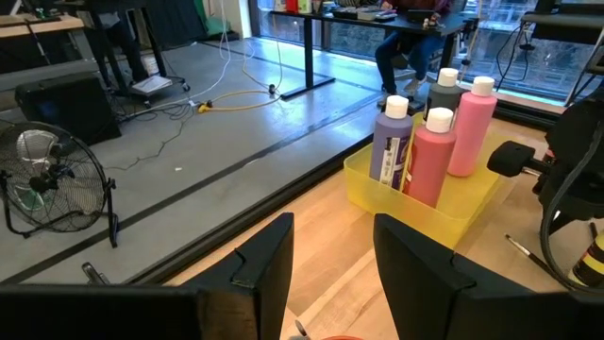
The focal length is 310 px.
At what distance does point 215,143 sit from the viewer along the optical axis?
7.672 ft

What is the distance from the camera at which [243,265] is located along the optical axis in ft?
0.218

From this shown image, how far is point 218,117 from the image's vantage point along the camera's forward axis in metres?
2.699

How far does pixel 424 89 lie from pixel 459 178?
2808 millimetres

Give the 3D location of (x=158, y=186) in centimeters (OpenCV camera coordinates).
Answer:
(-91.8, 8.5, 190.4)

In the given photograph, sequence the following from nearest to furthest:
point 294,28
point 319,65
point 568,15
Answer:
point 568,15 → point 319,65 → point 294,28

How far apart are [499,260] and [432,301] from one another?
0.393 metres

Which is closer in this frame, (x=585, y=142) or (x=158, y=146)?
(x=585, y=142)

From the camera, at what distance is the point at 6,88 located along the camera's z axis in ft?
6.636

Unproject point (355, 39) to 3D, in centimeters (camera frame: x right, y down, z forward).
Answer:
(63.3, -167.7, 381.7)

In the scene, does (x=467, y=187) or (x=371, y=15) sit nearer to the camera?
(x=467, y=187)

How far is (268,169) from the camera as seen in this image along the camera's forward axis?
2039 mm

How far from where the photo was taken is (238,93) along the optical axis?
3.149 metres

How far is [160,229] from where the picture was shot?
1.605m

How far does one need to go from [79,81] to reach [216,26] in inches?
132.30

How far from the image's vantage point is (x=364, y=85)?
3.261 metres

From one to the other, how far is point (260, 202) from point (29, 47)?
2.689 metres

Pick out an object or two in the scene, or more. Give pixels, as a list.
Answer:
- yellow tray (396, 212)
